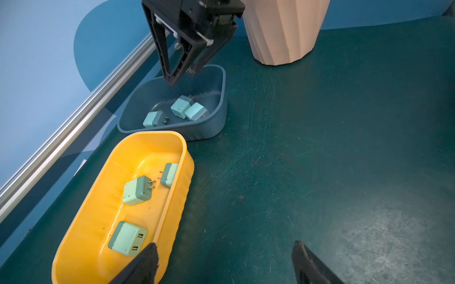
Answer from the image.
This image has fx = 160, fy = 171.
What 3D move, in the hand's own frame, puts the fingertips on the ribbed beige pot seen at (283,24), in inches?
4.4 in right, then 6.0 in up, then 12.2 in forward
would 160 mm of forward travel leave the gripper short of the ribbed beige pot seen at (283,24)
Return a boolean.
True
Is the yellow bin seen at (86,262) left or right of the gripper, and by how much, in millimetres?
211 mm left
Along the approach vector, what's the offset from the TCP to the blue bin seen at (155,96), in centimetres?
37.6 cm
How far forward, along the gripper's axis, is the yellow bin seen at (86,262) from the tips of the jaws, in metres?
0.080 m
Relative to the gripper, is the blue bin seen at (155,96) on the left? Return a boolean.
True
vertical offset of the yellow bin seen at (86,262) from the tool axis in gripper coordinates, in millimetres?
162 mm down
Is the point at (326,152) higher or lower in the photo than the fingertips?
Higher
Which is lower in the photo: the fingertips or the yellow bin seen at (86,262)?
The yellow bin seen at (86,262)
